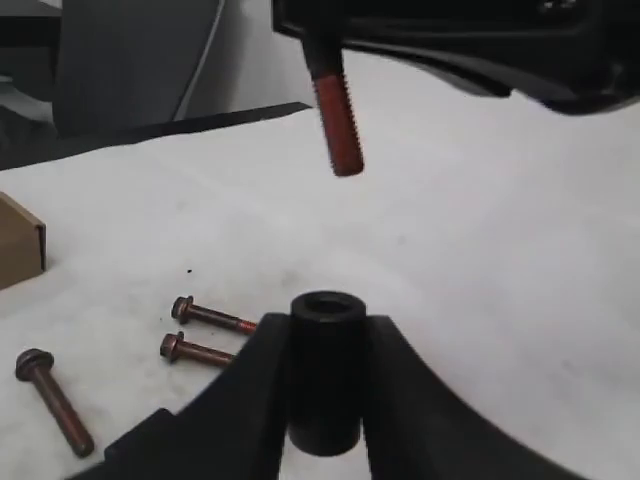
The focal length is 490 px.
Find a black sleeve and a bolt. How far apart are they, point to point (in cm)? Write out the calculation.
Black sleeve: pixel (325, 391), depth ≈ 10.7 cm
Bolt: pixel (337, 124), depth ≈ 12.8 cm
Gap across the image ≈ 6.2 cm
Depth gap = 12.8 − 10.7 = 2.1 cm
Straight-line distance = √(gap across the image² + depth gap²) = √(6.2² + 2.1²) = 6.5 cm
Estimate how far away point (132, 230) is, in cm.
43.8
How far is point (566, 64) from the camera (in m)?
0.107
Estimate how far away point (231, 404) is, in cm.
7.7
